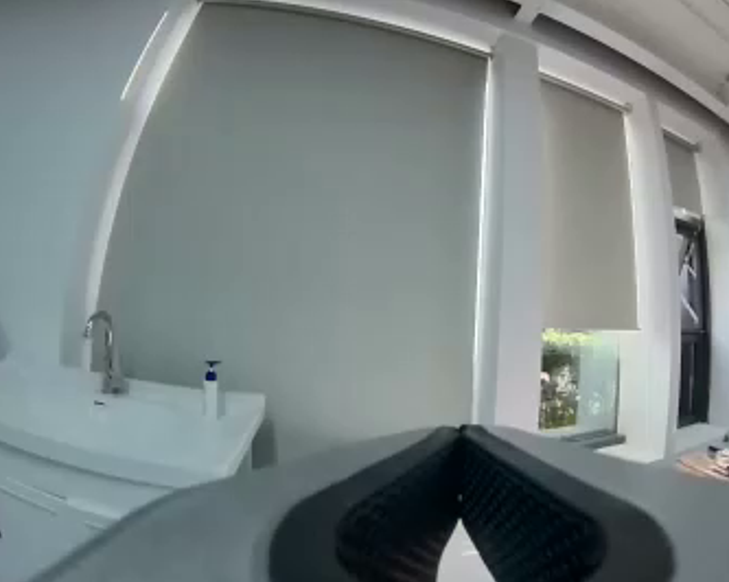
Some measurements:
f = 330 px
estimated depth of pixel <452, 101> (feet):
4.7
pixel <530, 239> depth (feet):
4.1
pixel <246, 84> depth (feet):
4.4
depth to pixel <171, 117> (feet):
4.3
